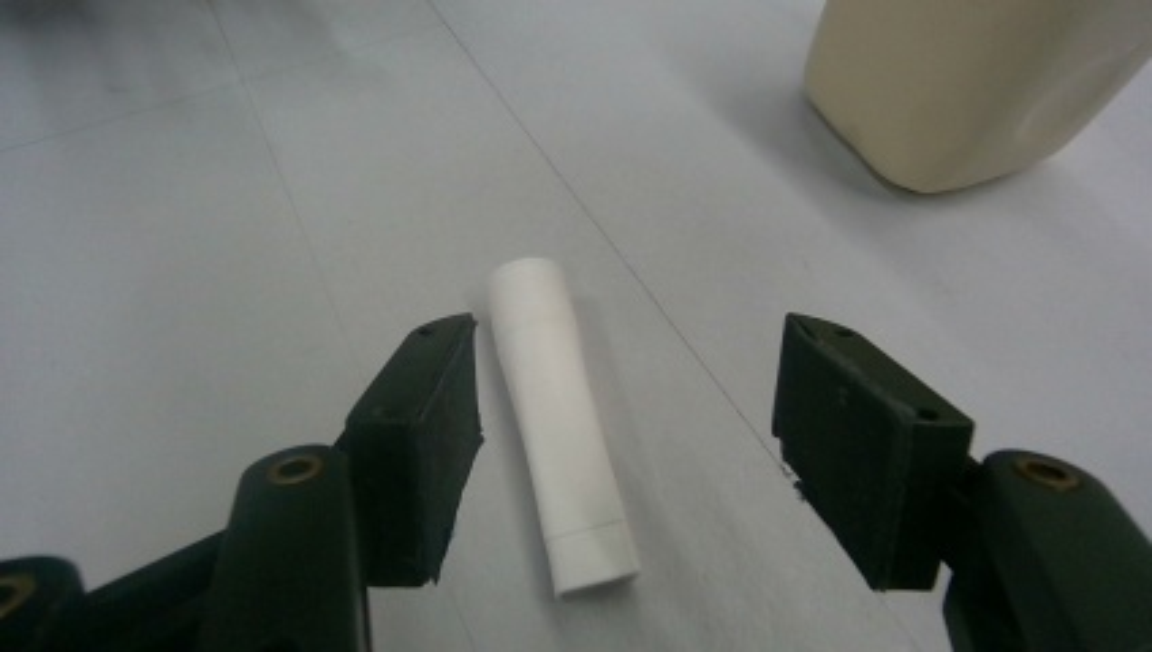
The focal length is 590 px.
What distance separates the white tube from the camera? A rough figure will do.
0.13 m
What's the physical length of the white tube? A rough figure will do.
0.09 m
width check, the white tube vs 0.03 m: is it wider
No
